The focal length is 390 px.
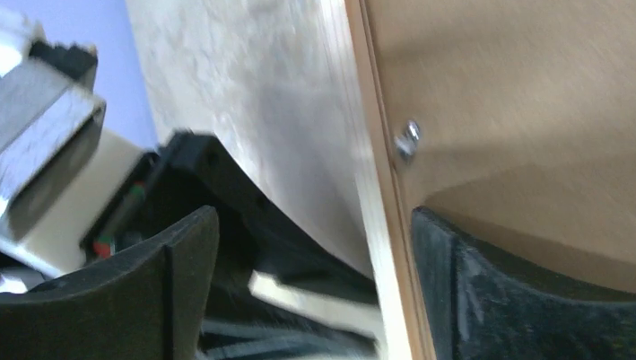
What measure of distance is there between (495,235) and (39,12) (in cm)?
55.8

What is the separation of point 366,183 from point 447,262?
2.43 inches

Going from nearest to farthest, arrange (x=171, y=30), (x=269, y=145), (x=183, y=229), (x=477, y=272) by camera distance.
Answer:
(x=477, y=272), (x=183, y=229), (x=269, y=145), (x=171, y=30)

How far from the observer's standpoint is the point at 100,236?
144mm

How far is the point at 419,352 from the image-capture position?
0.166 m

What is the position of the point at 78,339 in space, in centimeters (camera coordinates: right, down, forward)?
(-3.8, 2.6, 6.2)

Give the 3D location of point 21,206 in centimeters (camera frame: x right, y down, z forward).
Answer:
(-8.0, 0.7, 10.5)

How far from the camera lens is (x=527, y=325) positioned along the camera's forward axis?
0.219ft

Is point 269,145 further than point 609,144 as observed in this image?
Yes

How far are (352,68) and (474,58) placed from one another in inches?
2.09

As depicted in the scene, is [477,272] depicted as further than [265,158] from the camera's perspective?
No

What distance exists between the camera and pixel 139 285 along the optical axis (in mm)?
83

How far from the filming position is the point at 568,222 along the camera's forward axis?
106mm

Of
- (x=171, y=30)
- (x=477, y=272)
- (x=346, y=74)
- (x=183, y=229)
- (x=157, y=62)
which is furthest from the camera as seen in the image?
(x=157, y=62)

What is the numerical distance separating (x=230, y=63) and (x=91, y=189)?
157mm

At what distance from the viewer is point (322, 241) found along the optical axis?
23.8 cm

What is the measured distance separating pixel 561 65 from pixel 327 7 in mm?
104

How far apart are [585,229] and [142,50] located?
0.492 metres

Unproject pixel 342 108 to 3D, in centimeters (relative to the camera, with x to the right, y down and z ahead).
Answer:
(1.2, -3.5, 18.9)

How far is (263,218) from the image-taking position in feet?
0.591

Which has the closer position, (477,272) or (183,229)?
(477,272)

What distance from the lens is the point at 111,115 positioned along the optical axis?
1.692 feet

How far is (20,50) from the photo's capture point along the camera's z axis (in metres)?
0.110
